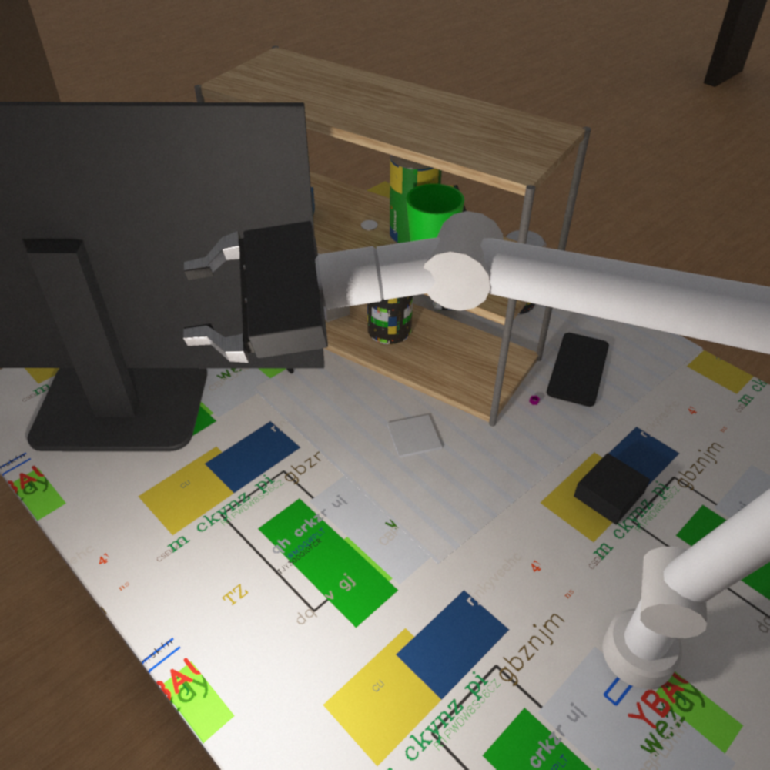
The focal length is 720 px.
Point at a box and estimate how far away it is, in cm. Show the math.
Location: (611, 488)
Endpoints: (588, 472), (634, 503)
Size in pixels = √((634 - 588)² + (503 - 472)²) = 55 px
Real size ≈ 6.5 cm
Distance = focal length × real size / size in pixels = 720 × 6.5 / 55 = 85.1 cm
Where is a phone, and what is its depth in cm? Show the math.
Location: (578, 369)
Endpoints: (555, 363), (601, 374)
Size in pixels = √((601 - 555)² + (374 - 363)²) = 47 px
Real size ≈ 6.7 cm
Distance = focal length × real size / size in pixels = 720 × 6.7 / 47 = 102.6 cm
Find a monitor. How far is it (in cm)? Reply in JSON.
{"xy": [125, 250], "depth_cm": 83.2}
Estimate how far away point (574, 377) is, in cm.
105.3
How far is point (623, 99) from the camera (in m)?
3.26
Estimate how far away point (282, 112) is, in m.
0.72
